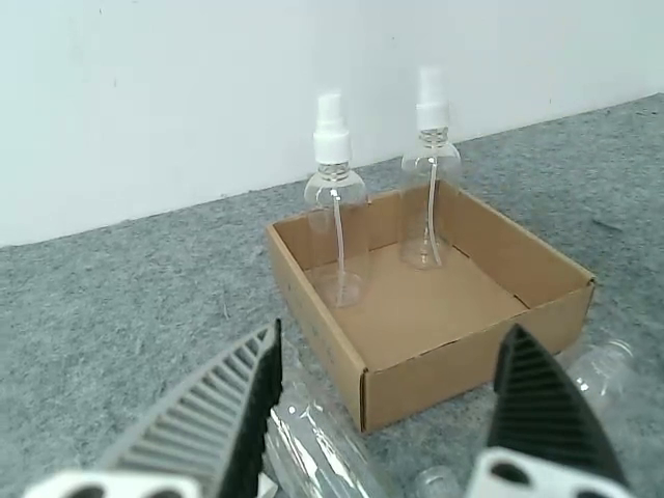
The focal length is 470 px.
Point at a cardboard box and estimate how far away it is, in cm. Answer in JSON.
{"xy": [472, 343], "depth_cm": 25.2}
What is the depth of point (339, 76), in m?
0.482
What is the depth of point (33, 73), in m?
0.374
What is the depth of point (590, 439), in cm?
8.4
